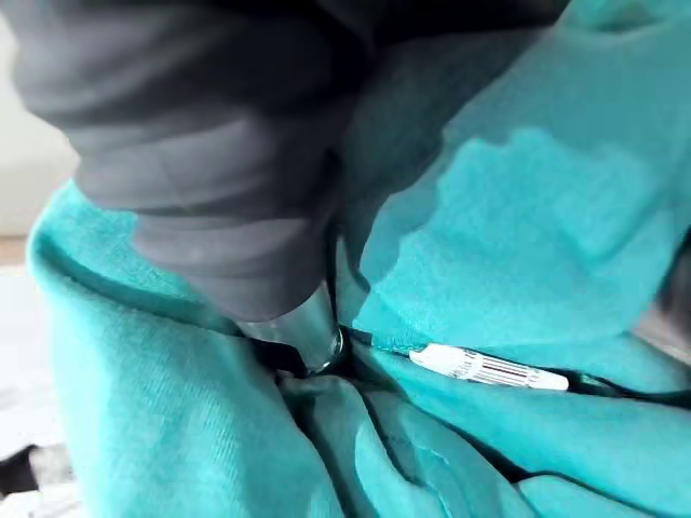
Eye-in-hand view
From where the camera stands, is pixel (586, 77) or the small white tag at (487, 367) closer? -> Pixel (586, 77).
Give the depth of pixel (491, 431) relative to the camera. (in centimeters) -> It's 8.8 centimetres away.
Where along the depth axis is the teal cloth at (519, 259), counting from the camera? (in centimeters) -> Depth: 7.3 centimetres.
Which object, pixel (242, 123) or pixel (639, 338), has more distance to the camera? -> Pixel (639, 338) is more distant.
